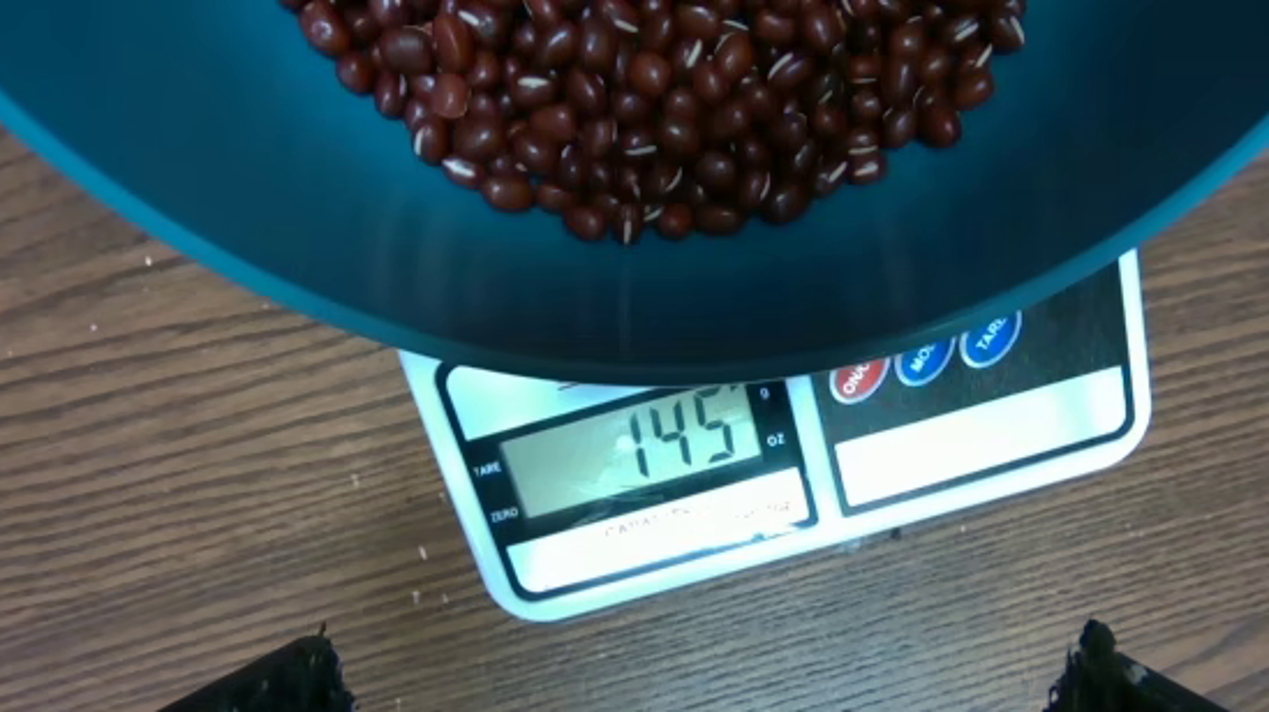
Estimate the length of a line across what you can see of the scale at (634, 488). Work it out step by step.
True size ≈ 15.3 cm
Edges: (449, 491), (1147, 393)
Size in the image = √((1147 - 449)² + (491 - 393)²) = 705 px
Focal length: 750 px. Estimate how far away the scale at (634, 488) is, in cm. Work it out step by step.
Distance from the camera = focal length × true size / size in the image = 750 × 15.3 / 705 = 16.3 cm
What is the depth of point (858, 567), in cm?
18.4
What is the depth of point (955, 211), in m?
0.107
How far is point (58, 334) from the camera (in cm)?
16.6
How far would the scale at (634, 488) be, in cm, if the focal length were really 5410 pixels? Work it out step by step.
Distance from the camera = focal length × true size / size in the image = 5410 × 15.3 / 705 = 117.4 cm
